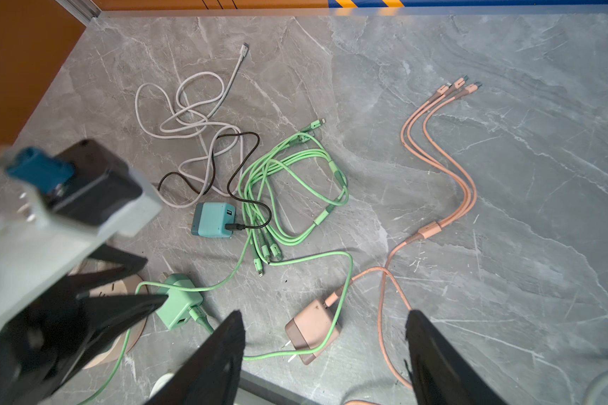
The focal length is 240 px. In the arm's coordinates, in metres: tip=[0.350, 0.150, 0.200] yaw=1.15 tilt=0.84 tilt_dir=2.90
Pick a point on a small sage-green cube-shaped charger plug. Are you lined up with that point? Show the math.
Small sage-green cube-shaped charger plug: at (174, 311)
Where the gripper would land if lowered straight down: (356, 294)
Error right in the picture ≈ -0.208 m
Error up in the picture ≈ -0.017 m
Picture right, in the arm's axes = (cos(yaw), sin(yaw)) = (cos(1.15), sin(1.15)) = (0.408, 0.913)
Picture up, in the arm's axes = (-sin(yaw), cos(yaw)) = (-0.913, 0.408)
Move = error right × picture right + error up × picture up = -0.208 × (0.408, 0.913) + (-0.017) × (-0.913, 0.408) = (-0.069, -0.197) m
Goal = tip + move = (0.350, 0.150) + (-0.069, -0.197) = (0.281, -0.047) m
Distance to move = √((-0.069)² + (-0.197)²) = 0.209 m
Lined up (within 0.02 m)? 0.209 ≥ 0.02, so no
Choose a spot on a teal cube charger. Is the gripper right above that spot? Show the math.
Teal cube charger: at (214, 215)
Where the gripper would land if lowered straight down: (356, 294)
Error right in the picture ≈ -0.172 m
Error up in the picture ≈ 0.088 m
Picture right, in the arm's axes = (cos(yaw), sin(yaw)) = (cos(1.15), sin(1.15)) = (0.408, 0.913)
Picture up, in the arm's axes = (-sin(yaw), cos(yaw)) = (-0.913, 0.408)
Move = error right × picture right + error up × picture up = -0.172 × (0.408, 0.913) + 0.088 × (-0.913, 0.408) = (-0.151, -0.121) m
Goal = tip + move = (0.350, 0.150) + (-0.151, -0.121) = (0.199, 0.029) m
Distance to move = √((-0.151)² + (-0.121)²) = 0.193 m
Lined up (within 0.02 m)? 0.193 ≥ 0.02, so no
